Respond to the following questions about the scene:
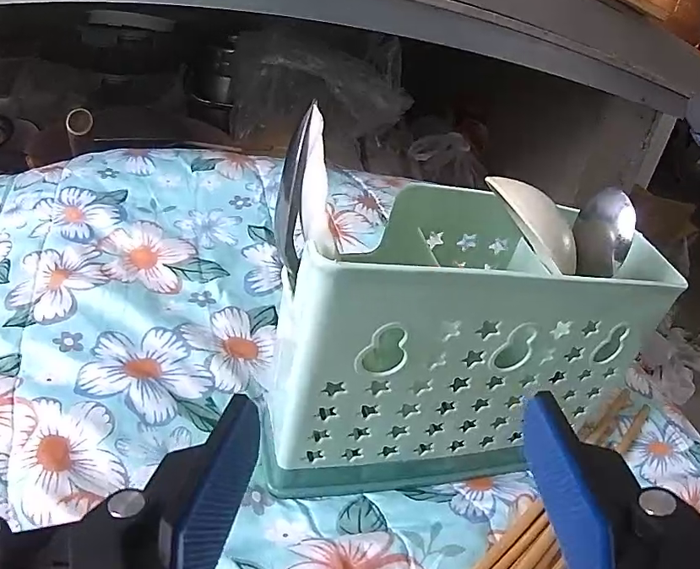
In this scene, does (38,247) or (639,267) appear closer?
(639,267)

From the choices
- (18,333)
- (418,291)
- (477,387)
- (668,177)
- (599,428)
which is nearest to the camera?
(418,291)

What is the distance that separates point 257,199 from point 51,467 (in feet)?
0.892

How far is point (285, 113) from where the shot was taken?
63.2cm

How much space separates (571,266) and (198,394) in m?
0.194

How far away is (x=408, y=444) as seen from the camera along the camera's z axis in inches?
9.38

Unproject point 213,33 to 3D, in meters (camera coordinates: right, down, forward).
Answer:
(-0.229, -0.404, 0.752)

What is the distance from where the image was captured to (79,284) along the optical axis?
0.959 feet

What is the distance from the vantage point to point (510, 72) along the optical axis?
80.7cm

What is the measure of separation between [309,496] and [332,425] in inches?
2.08

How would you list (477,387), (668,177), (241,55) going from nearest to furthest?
(477,387)
(241,55)
(668,177)

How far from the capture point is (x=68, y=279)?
0.294m

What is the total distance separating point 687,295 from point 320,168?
2.091 meters

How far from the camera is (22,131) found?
59.3 centimetres

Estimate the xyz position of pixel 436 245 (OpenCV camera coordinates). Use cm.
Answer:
(4.1, -1.9, 24.5)

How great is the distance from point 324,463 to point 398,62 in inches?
20.50

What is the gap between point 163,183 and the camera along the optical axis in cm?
39.9

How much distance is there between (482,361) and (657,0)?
2.094 ft

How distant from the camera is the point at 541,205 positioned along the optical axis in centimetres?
19.6

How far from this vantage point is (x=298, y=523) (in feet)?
0.734

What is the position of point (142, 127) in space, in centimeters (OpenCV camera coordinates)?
(-27.1, -19.9, 61.2)

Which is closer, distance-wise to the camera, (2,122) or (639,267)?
(639,267)

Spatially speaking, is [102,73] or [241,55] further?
[102,73]
